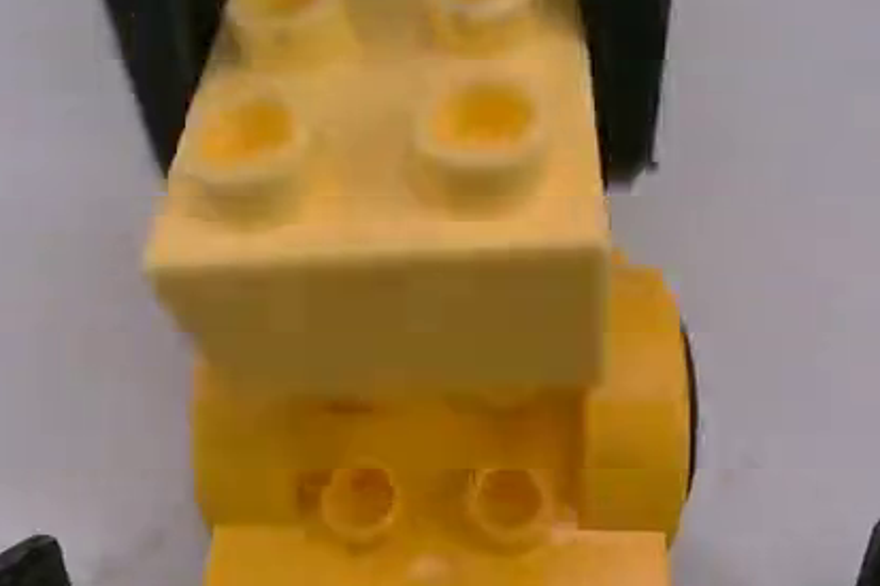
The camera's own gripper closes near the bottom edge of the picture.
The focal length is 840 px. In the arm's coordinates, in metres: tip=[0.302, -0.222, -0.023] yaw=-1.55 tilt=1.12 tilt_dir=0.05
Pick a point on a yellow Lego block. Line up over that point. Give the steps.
Yellow Lego block: at (382, 222)
Where the gripper would land: (463, 574)
Gap right in the picture: about -0.001 m
Gap up in the picture: about 0.005 m
Picture right, in the arm's axes = (cos(yaw), sin(yaw)) = (cos(-1.55), sin(-1.55)) = (0.021, -1.000)
Picture up, in the arm's axes = (-sin(yaw), cos(yaw)) = (1.000, 0.021)
Move = gap right * picture right + gap up * picture up = -0.001 * (0.021, -1.000) + 0.005 * (1.000, 0.021) = (0.005, 0.001) m
Goal = tip + move = (0.302, -0.222) + (0.005, 0.001) = (0.307, -0.221) m
Distance to move = sqrt(0.005^2 + 0.001^2) = 0.005 m
Lined up to begin with (within 0.02 m)? 0.005 < 0.02, so yes
